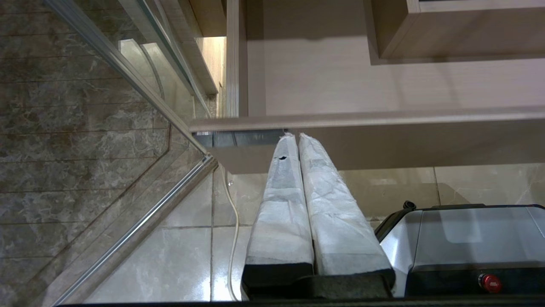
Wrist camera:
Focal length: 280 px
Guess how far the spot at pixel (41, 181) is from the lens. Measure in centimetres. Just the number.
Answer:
74.2
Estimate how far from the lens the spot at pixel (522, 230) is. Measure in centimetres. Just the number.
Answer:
47.1
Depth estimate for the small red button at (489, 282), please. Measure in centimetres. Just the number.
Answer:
45.4
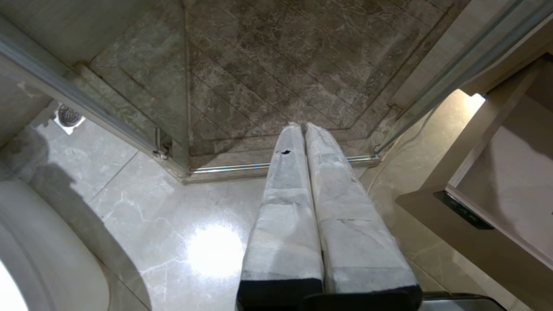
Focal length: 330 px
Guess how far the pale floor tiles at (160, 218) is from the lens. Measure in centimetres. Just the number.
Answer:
102.4
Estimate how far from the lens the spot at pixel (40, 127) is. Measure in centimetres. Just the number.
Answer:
109.6
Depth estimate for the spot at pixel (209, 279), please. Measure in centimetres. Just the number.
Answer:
98.4
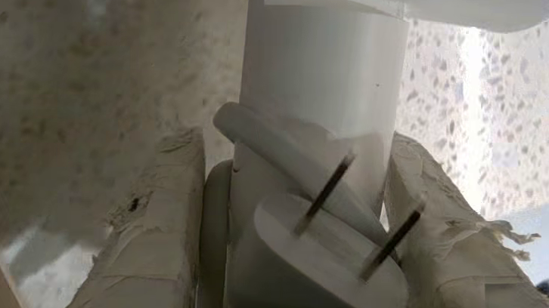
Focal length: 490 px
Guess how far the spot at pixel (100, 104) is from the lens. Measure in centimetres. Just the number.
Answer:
15.7
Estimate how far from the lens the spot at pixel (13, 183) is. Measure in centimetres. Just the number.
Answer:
15.9
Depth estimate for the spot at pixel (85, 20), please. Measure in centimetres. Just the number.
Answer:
14.7
